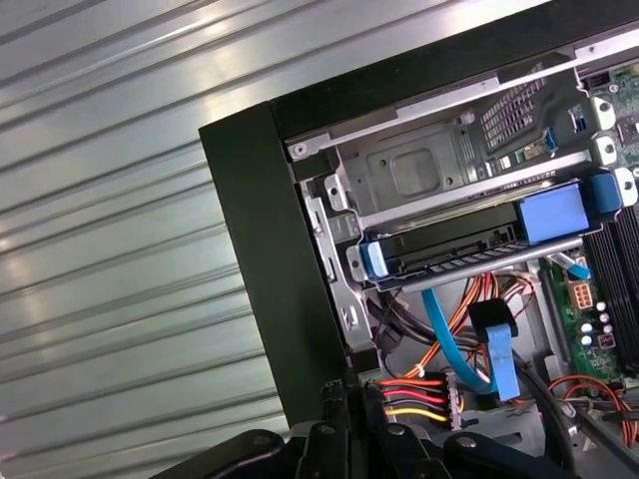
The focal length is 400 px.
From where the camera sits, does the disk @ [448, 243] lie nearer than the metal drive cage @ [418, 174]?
Yes.
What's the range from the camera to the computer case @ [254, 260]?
Depth: 0.18 metres.
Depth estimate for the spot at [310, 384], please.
Maybe 0.18 metres.
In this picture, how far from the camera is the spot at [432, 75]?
The depth is 0.17 metres.
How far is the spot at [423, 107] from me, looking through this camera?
0.17 metres from the camera.
